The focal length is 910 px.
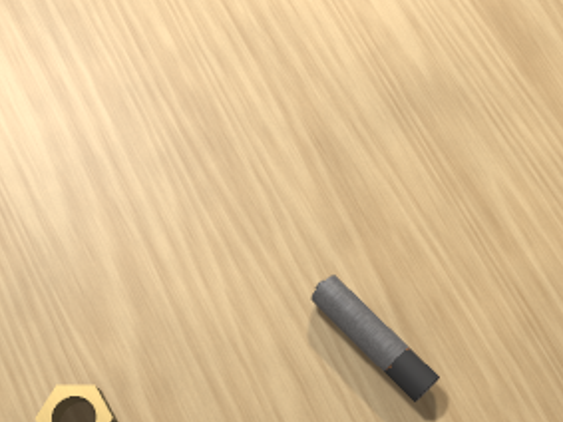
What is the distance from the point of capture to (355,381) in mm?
267

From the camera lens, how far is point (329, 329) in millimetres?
274

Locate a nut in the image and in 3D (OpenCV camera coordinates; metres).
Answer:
(60, 405), at (-0.064, 0.056, 0.259)

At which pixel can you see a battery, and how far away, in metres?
(375, 337), 0.262 metres

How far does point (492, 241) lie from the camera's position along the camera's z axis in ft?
0.931

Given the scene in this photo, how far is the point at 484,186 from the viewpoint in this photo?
0.955 feet
